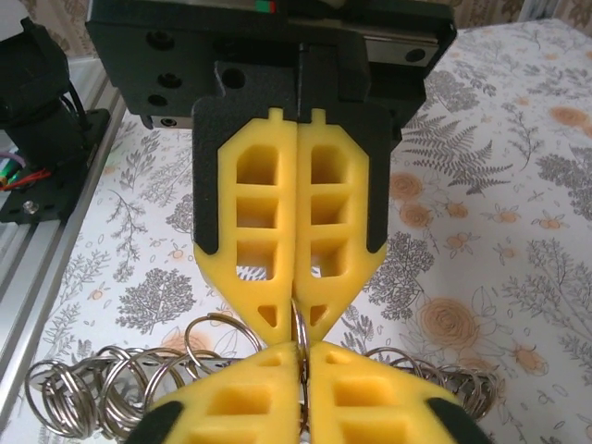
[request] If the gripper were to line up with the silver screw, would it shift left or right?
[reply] Left
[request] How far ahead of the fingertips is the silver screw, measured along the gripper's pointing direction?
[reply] Approximately 264 millimetres
